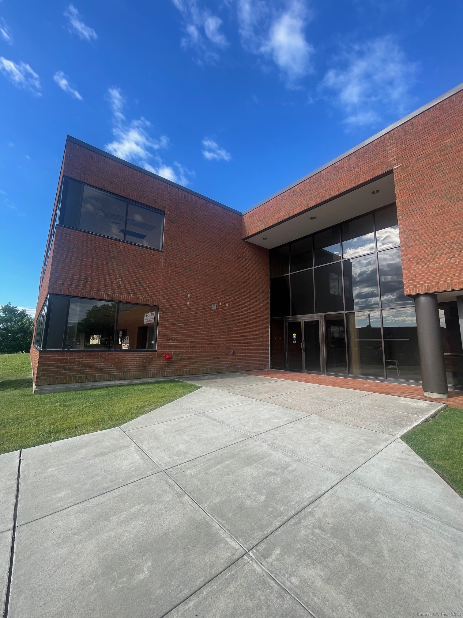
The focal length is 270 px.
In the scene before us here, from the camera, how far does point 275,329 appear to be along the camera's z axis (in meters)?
14.3

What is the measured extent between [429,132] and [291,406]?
28.2ft

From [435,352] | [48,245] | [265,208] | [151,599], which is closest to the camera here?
[151,599]

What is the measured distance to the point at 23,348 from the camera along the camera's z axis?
117 feet

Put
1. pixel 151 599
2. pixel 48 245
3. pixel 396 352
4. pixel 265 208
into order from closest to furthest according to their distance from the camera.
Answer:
pixel 151 599
pixel 396 352
pixel 265 208
pixel 48 245

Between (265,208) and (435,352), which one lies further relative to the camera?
(265,208)

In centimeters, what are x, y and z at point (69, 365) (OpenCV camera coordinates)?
(-499, 174, 822)

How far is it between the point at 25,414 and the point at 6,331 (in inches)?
1537

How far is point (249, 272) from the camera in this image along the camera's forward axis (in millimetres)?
13805

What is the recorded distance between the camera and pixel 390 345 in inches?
380

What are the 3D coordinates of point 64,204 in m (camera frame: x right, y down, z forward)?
(-5.37, -3.36, 8.62)

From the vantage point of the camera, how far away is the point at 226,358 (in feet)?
40.4

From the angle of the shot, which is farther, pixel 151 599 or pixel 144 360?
pixel 144 360

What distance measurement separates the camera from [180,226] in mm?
11258

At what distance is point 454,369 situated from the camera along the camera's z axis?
8.50 metres

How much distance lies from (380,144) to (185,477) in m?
10.7

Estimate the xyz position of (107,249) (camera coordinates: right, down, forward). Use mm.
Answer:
(-4299, -2073, 9266)

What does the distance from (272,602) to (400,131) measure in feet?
36.4

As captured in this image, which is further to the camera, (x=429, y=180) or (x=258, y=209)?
(x=258, y=209)

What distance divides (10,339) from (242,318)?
36538mm

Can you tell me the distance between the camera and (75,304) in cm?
855

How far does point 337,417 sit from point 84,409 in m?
5.25

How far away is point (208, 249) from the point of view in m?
12.1
